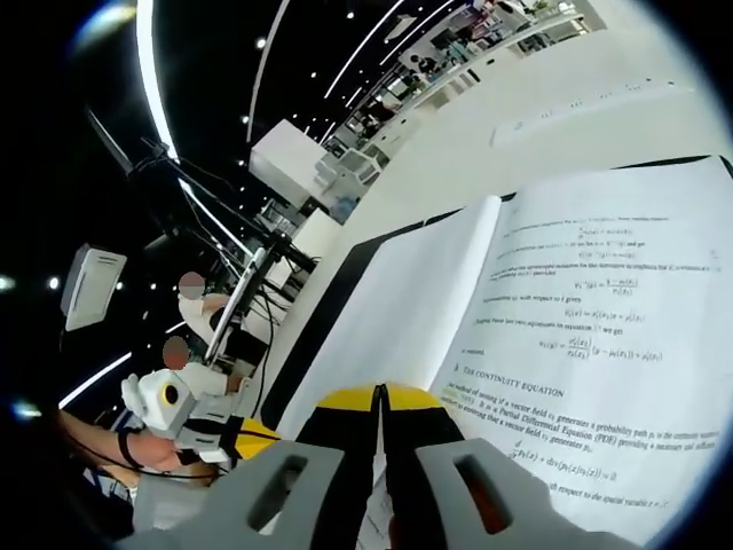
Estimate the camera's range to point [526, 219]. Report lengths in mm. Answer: approximately 122 millimeters
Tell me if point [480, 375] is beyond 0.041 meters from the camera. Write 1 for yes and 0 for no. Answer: 1
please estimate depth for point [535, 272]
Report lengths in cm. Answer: approximately 10.0 centimeters
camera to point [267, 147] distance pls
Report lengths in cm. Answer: approximately 375.2 centimeters
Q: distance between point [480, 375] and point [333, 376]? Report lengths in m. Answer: approximately 0.148 meters
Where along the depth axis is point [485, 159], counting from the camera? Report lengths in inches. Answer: approximately 9.1 inches
